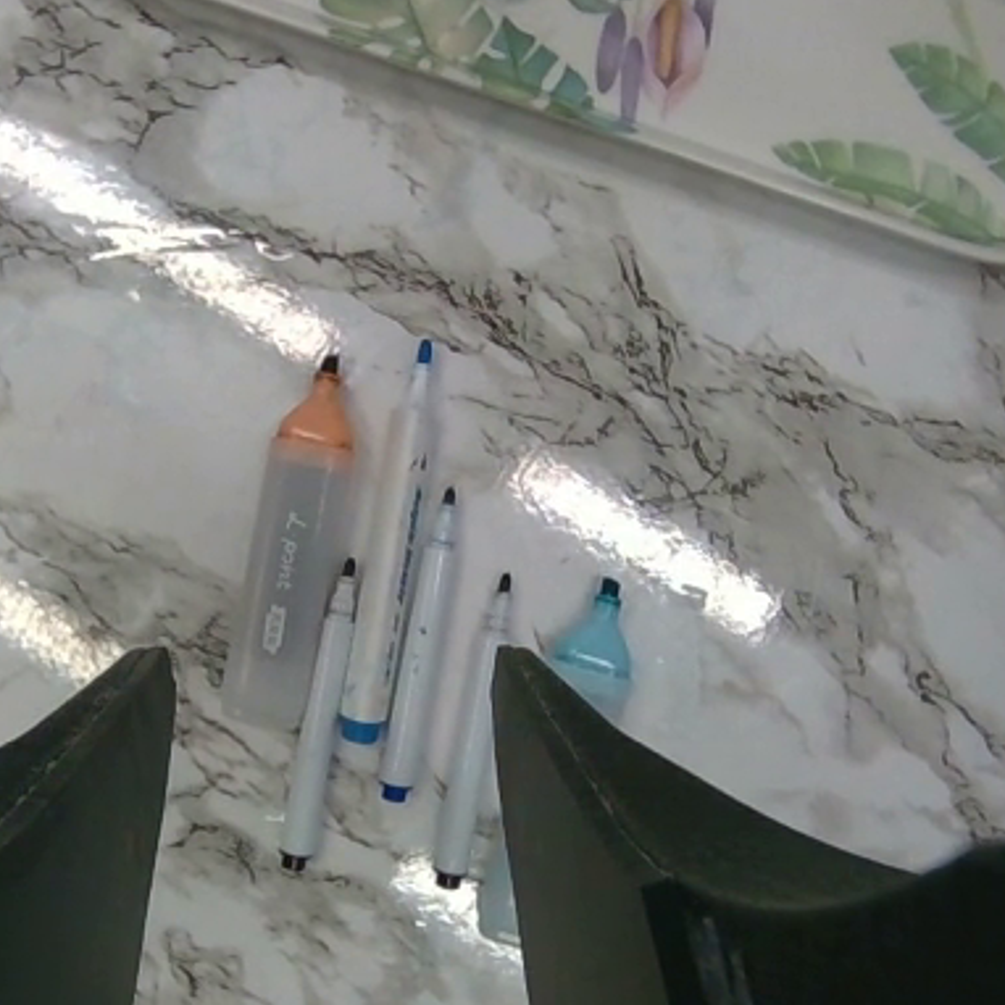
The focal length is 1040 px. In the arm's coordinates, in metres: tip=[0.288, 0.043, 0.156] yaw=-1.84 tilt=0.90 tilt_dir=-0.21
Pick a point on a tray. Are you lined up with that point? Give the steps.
Tray: pixel (972, 77)
Where the gripper would land if it went straight down: (384, 621)
Error right in the picture ≈ 0.159 m
Error up in the picture ≈ 0.145 m
Picture right, in the arm's axes = (cos(yaw), sin(yaw)) = (cos(-1.84), sin(-1.84)) = (-0.266, -0.964)
Picture up, in the arm's axes = (-sin(yaw), cos(yaw)) = (0.964, -0.266)
Move = error right · picture right + error up · picture up = 0.159 · (-0.266, -0.964) + 0.145 · (0.964, -0.266) = (0.097, -0.192) m
Goal = tip + move = (0.288, 0.043) + (0.097, -0.192) = (0.385, -0.149) m
Distance to move = √(0.097² + (-0.192)²) = 0.215 m
Lined up (within 0.02 m)? 0.215 ≥ 0.02, so no
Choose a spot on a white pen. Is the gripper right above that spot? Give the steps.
White pen: pixel (474, 761)
Where the gripper would land if it went straight down: (384, 621)
Error right in the picture ≈ 0.025 m
Error up in the picture ≈ -0.040 m
Picture right, in the arm's axes = (cos(yaw), sin(yaw)) = (cos(-1.84), sin(-1.84)) = (-0.266, -0.964)
Picture up, in the arm's axes = (-sin(yaw), cos(yaw)) = (0.964, -0.266)
Move = error right · picture right + error up · picture up = 0.025 · (-0.266, -0.964) + (-0.040) · (0.964, -0.266) = (-0.045, -0.013) m
Goal = tip + move = (0.288, 0.043) + (-0.045, -0.013) = (0.243, 0.030) m
Distance to move = √((-0.045)² + (-0.013)²) = 0.047 m
Lined up (within 0.02 m)? 0.047 ≥ 0.02, so no
